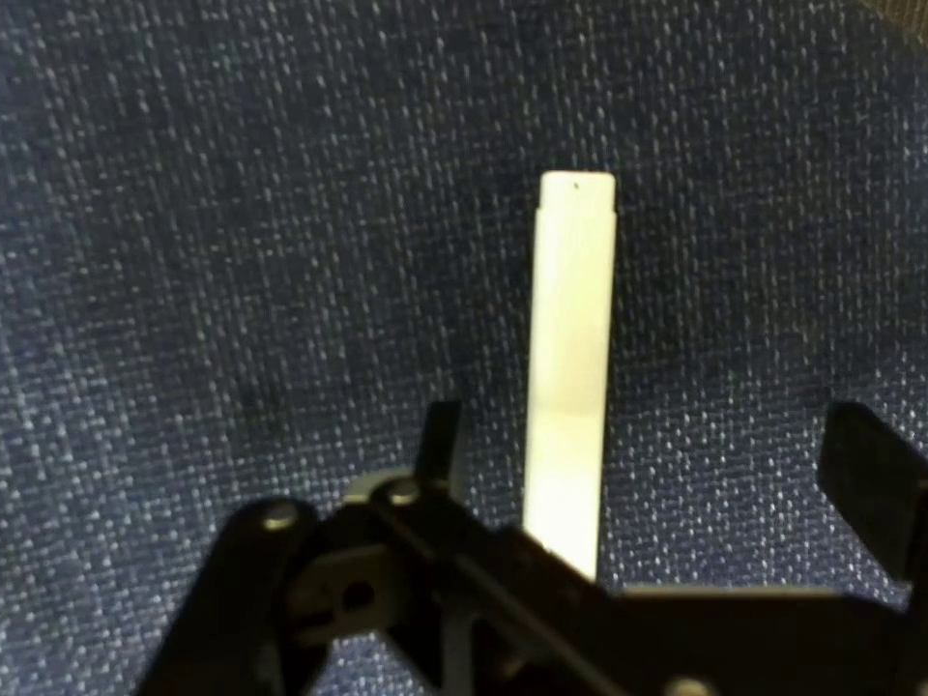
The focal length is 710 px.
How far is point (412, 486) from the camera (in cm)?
11.8
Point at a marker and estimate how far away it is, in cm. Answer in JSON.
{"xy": [570, 367], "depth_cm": 15.1}
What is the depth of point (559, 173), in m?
0.14
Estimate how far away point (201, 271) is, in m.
0.15
